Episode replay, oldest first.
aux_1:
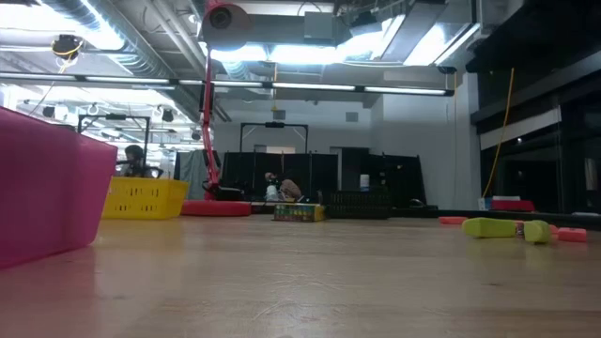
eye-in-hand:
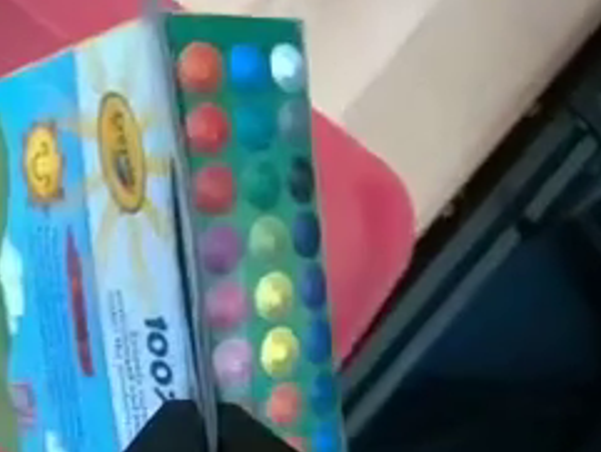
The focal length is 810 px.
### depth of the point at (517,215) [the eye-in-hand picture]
Approx. 311 mm

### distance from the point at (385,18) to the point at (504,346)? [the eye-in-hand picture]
Approx. 125 mm

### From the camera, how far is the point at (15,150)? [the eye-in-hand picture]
Approx. 142 mm

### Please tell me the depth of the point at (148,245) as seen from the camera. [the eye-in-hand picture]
Approx. 110 mm

